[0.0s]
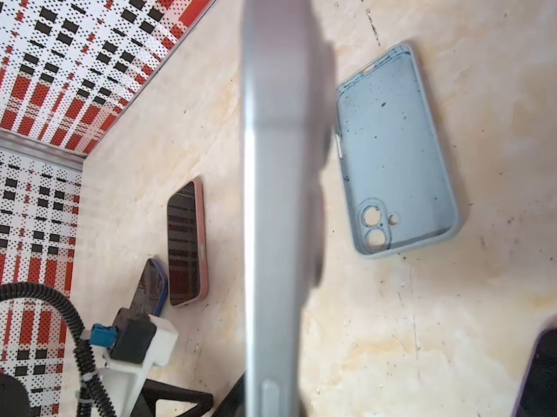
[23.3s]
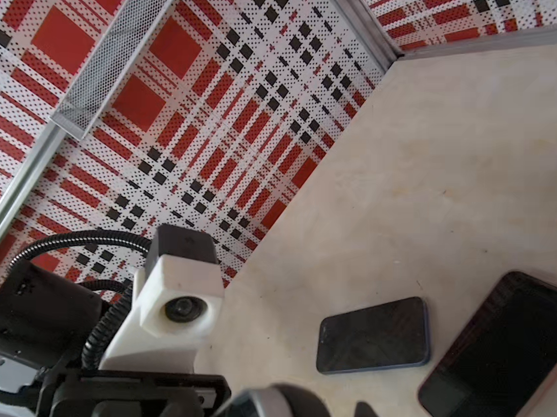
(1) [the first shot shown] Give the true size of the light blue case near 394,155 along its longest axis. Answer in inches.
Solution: approximately 6.0 in
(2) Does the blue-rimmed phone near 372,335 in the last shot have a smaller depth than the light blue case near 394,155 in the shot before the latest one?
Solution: no
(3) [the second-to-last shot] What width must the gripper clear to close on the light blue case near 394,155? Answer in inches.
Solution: approximately 3.0 in
